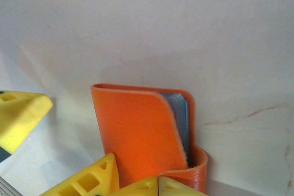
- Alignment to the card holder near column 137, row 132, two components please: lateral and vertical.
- 0.5 inches to the left; 0.6 inches up
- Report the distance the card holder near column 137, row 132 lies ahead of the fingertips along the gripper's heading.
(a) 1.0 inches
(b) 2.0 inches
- a
